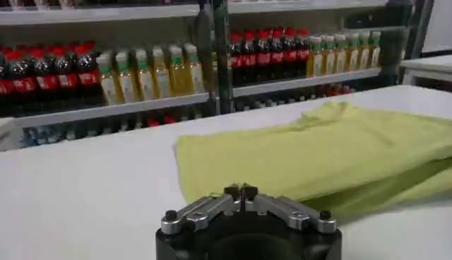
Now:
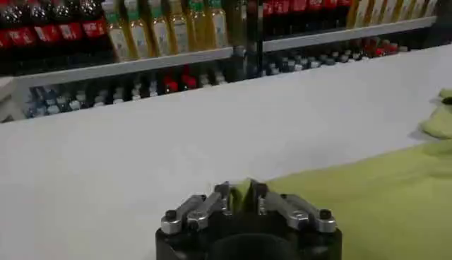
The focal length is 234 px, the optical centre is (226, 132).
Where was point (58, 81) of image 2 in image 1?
[51, 122]
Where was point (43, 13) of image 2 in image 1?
[45, 66]
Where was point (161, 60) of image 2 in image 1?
[145, 104]
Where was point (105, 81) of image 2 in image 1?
[94, 122]
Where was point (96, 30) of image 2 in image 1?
[89, 79]
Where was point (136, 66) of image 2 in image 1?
[123, 109]
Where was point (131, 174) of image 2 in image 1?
[101, 182]
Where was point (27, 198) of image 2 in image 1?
[18, 200]
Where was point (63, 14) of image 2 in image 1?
[62, 66]
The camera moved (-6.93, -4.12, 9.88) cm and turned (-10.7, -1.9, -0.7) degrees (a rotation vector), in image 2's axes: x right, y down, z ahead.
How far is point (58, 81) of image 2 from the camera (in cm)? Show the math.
Same point in image 1: (51, 122)
Lens distortion: small
Without the rotation = (51, 122) rotated by (10.7, 1.9, 0.7) degrees = (59, 76)
Disparity in y = 76 - 81 = -5 px, too small to triangulate
Depth by eye ≈ 81.2 cm
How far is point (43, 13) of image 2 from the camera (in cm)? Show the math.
Same point in image 1: (45, 66)
Lens distortion: small
Without the rotation = (45, 66) rotated by (10.7, 1.9, 0.7) degrees = (45, 16)
Disparity in y = 16 - 13 = 3 px, too small to triangulate
Depth by eye ≈ 72.9 cm
